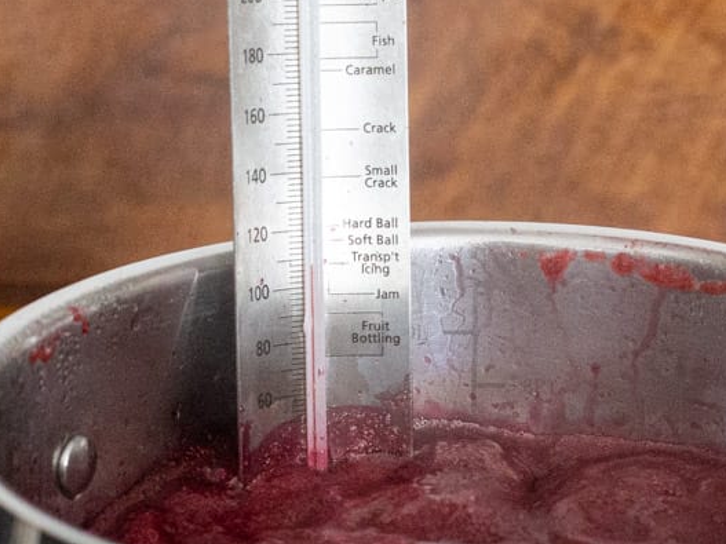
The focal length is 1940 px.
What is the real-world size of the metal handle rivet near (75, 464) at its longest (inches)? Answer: roughly 0.7 inches
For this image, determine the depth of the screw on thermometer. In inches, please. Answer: roughly 20.3 inches
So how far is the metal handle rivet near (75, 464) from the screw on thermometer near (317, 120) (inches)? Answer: roughly 4.5 inches
